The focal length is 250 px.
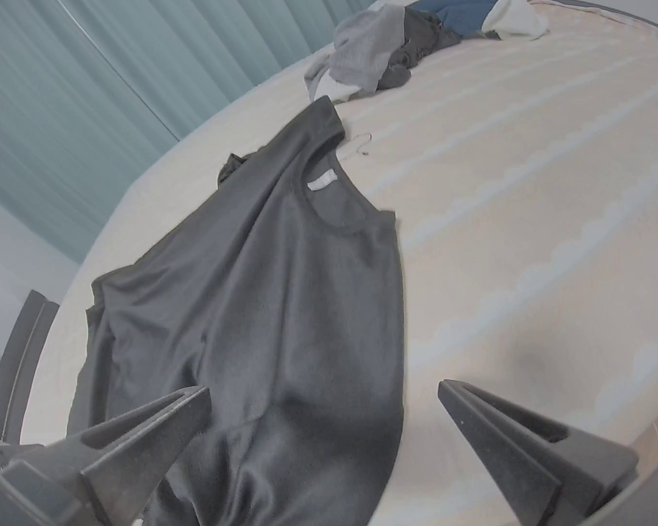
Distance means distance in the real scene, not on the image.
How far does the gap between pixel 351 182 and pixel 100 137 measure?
190.7 cm

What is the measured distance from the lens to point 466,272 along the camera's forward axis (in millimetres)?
145

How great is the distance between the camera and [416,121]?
0.259 meters

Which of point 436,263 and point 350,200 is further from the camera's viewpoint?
point 350,200

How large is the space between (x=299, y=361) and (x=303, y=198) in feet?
0.524

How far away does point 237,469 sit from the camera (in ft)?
0.402

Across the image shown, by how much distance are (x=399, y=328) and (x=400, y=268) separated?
0.136 ft

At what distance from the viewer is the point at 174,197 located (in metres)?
0.489

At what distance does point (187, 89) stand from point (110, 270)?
1.292 metres

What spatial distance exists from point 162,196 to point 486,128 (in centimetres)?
68.0

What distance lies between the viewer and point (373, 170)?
0.781ft

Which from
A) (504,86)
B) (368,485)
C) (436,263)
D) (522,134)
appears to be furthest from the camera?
(504,86)

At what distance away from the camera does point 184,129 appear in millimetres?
1323

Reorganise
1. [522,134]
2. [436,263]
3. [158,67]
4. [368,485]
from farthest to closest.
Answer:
[158,67] → [522,134] → [436,263] → [368,485]

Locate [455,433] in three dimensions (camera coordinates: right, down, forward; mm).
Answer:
(62, 83, 101)

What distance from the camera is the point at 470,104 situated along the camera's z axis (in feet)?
0.786

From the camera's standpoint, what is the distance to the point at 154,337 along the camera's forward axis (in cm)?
23.5

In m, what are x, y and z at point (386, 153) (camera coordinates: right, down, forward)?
(0.061, -0.114, 0.247)

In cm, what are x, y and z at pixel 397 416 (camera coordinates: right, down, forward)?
(3.6, 7.8, 11.5)

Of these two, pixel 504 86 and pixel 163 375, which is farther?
pixel 504 86

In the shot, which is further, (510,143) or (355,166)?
(355,166)

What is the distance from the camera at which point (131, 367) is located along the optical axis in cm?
22.5

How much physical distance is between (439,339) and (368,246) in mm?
83
